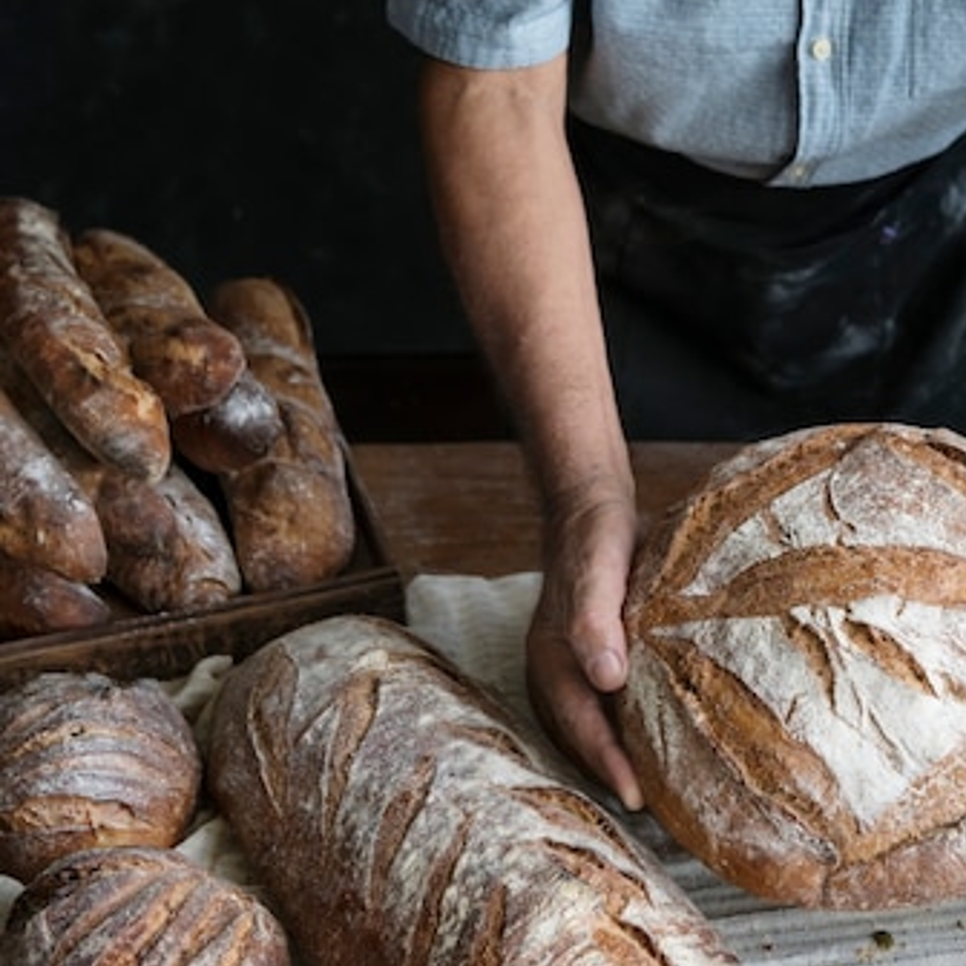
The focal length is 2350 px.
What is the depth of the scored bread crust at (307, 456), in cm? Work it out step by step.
Opposite edges: (253, 279), (301, 589)
Physical span ≈ 27.8 cm
Span in the image = sqrt((301 - 253)^2 + (589 - 279)^2) = 314 px
Depth = focal length * physical span / span in the image = 2350 * 27.8 / 314 = 208.1 cm
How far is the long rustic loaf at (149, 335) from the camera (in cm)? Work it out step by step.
Opposite edges: (89, 231), (220, 401)
Physical span ≈ 19.2 cm
Span in the image = sqrt((220 - 89)^2 + (401 - 231)^2) = 215 px
Depth = focal length * physical span / span in the image = 2350 * 19.2 / 215 = 209.9 cm
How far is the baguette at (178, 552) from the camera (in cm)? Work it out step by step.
Opposite edges: (174, 466), (203, 611)
Physical span ≈ 12.6 cm
Span in the image = sqrt((203 - 174)^2 + (611 - 466)^2) = 148 px
Depth = focal length * physical span / span in the image = 2350 * 12.6 / 148 = 200.1 cm
